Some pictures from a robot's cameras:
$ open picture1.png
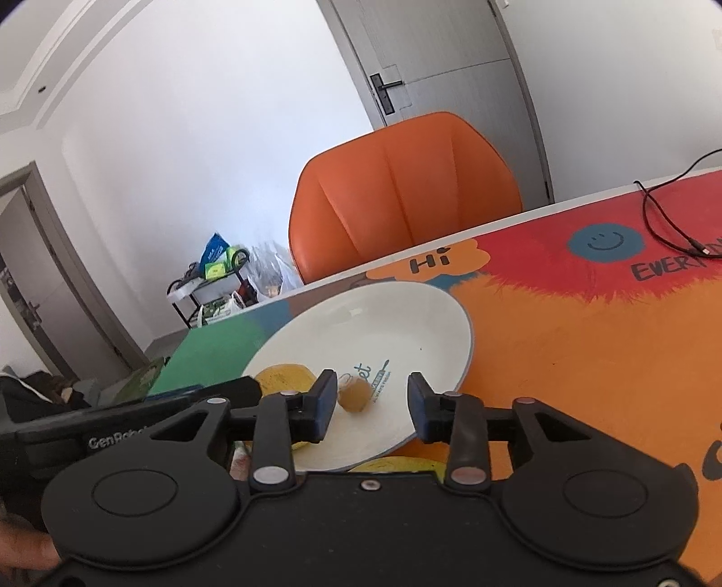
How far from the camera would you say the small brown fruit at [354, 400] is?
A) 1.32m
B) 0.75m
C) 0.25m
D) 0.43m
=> C
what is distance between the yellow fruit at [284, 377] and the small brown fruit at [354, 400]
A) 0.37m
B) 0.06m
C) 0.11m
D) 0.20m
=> B
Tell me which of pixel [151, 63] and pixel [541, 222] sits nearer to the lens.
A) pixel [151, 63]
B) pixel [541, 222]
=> B
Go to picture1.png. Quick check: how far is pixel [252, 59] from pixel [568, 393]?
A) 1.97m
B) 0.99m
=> A
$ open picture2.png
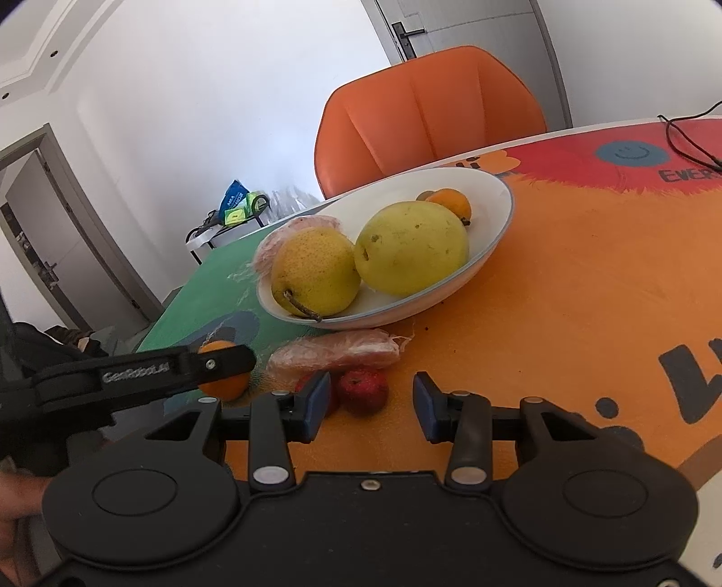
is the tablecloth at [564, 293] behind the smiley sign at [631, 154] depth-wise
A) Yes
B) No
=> B
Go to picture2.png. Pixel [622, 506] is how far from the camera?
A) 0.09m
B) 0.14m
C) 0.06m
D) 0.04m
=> D
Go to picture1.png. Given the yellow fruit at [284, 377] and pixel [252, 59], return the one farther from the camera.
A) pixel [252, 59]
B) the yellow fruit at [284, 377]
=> A
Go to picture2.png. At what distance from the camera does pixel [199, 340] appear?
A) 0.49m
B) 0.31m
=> B
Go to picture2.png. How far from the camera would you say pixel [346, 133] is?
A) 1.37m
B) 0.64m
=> B
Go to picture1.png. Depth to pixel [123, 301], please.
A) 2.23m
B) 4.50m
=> A
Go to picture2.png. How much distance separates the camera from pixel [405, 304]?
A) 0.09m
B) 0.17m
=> B
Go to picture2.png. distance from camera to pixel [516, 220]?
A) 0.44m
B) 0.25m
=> B
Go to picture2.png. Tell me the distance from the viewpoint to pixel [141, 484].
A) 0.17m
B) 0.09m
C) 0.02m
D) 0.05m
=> D
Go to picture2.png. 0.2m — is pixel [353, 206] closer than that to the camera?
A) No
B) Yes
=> A
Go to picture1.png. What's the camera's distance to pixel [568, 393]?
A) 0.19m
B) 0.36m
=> A
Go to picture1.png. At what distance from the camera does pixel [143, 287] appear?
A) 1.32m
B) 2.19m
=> B
